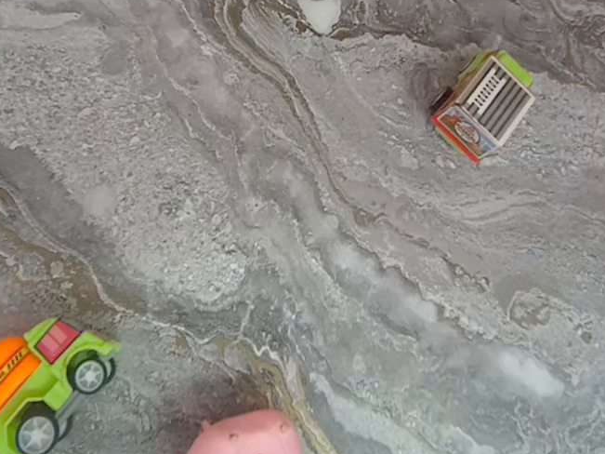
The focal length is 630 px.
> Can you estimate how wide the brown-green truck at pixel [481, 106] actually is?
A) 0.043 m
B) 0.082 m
A)
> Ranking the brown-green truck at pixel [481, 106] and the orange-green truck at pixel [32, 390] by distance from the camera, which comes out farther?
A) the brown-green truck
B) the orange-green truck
A)
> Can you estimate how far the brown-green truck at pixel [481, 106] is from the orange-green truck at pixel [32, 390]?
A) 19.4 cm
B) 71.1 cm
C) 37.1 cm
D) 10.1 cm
A)
